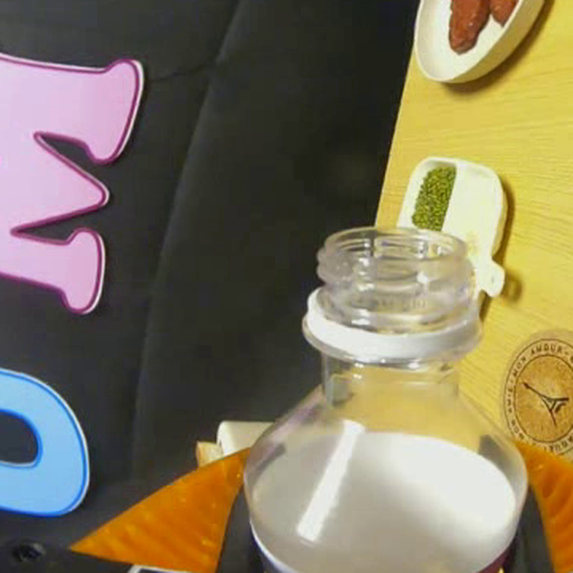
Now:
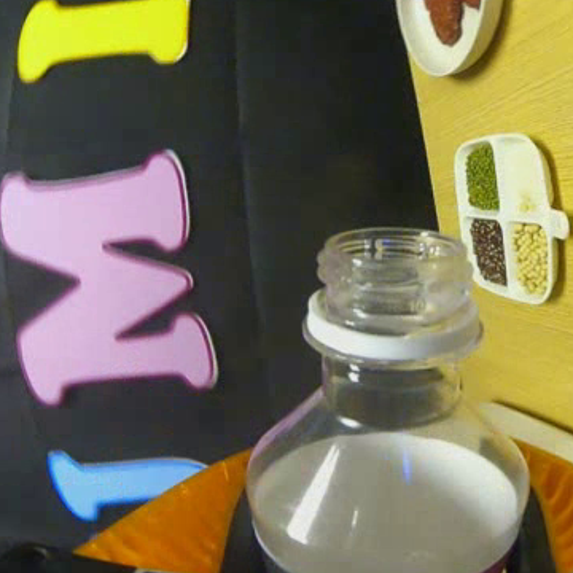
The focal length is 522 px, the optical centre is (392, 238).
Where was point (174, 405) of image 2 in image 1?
[43, 318]
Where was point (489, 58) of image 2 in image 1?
[493, 79]
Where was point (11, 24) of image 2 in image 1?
out of view
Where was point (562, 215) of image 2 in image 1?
[500, 270]
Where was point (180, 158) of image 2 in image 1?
[145, 72]
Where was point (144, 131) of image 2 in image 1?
[123, 35]
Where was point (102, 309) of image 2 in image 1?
[9, 198]
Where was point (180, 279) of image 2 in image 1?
[96, 192]
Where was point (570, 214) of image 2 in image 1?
[509, 272]
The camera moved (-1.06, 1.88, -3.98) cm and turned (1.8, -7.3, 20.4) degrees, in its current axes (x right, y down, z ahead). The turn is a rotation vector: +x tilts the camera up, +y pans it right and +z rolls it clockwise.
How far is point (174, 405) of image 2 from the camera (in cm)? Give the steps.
Same point in image 1: (43, 318)
Lens distortion: too large to triangulate
Depth by eye ≈ 63.6 cm
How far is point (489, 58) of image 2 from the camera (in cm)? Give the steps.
Same point in image 1: (493, 79)
Lens distortion: too large to triangulate
Depth by eye ≈ 46.0 cm
